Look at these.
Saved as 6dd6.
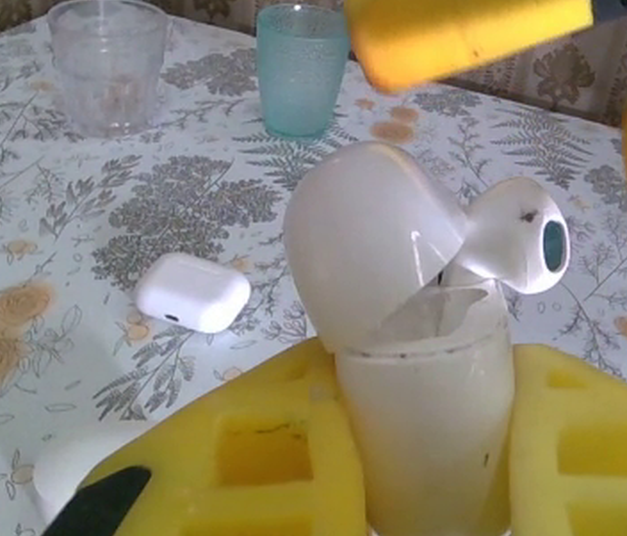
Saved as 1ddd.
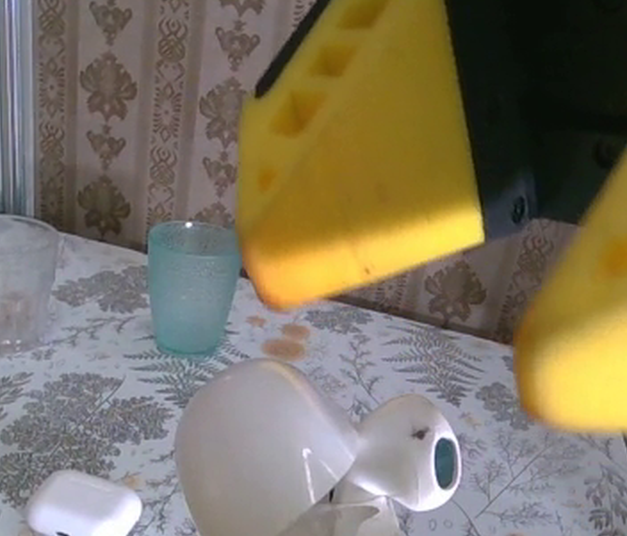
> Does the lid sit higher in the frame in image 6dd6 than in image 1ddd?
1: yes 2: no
1
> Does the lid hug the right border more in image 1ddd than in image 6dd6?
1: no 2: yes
1
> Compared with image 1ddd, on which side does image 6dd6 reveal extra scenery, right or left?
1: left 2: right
1
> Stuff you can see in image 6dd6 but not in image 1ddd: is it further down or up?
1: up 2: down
2
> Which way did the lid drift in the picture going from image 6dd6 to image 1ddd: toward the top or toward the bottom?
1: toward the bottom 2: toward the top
1
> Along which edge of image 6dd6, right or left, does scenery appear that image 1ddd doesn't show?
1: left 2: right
1
